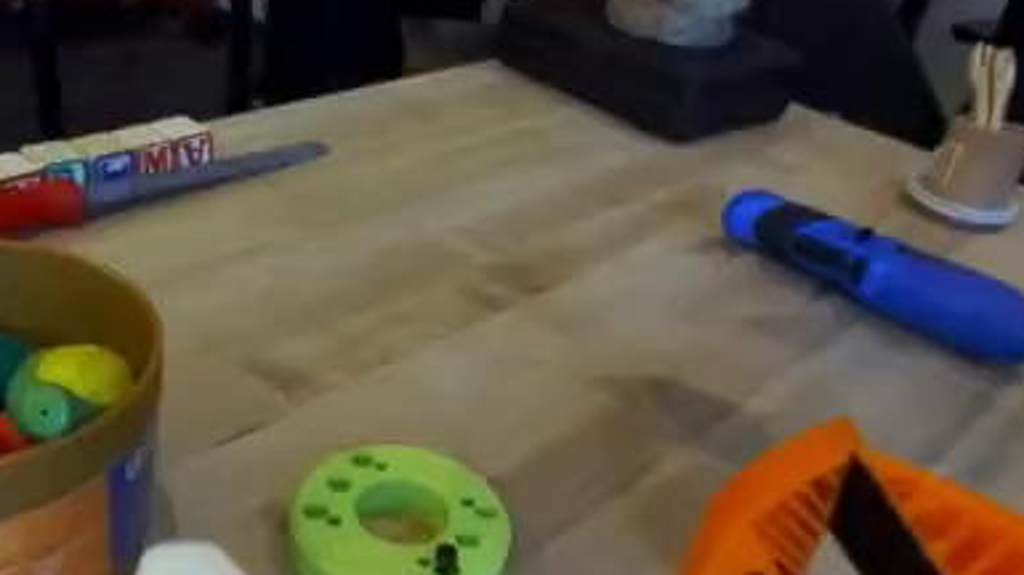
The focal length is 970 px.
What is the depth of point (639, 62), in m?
0.79
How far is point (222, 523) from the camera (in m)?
0.40
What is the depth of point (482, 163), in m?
0.73
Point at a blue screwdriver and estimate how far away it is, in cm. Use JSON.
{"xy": [924, 294], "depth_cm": 57.0}
